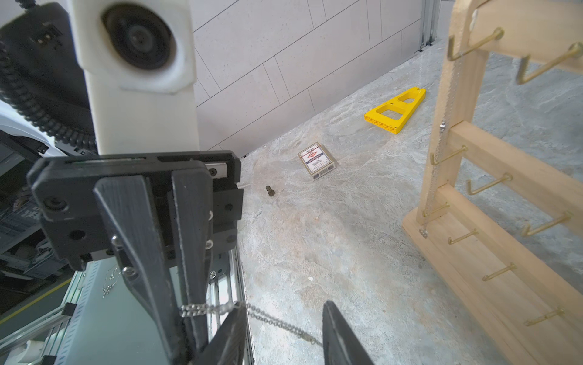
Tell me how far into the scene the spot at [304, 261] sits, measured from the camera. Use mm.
The depth is 386 millimeters.
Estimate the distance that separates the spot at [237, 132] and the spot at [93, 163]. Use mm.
621 millimeters
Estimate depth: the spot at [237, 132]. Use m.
Depth: 0.699 meters.
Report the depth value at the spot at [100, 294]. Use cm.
The depth is 56.4 centimeters.
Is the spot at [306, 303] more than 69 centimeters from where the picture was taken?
no
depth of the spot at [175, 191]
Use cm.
Looks like 10.4 centimeters.
